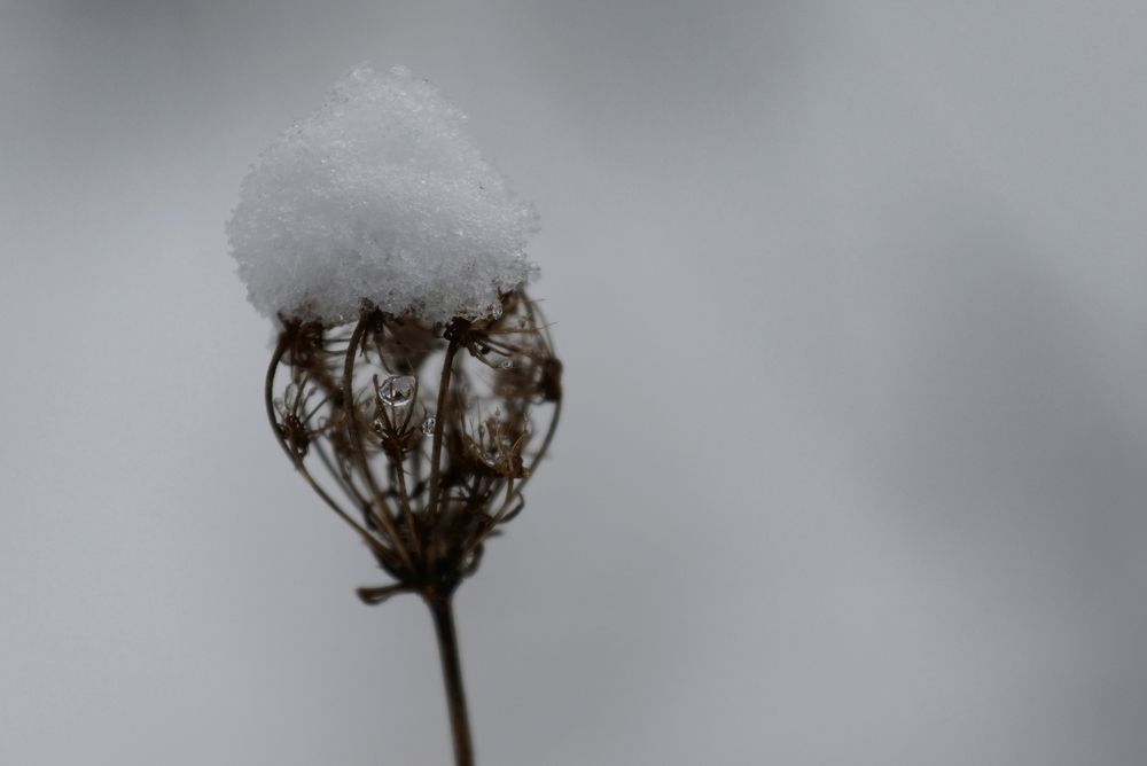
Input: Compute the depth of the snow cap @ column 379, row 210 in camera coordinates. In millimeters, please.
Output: 151 mm
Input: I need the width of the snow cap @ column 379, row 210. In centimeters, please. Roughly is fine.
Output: 3 cm
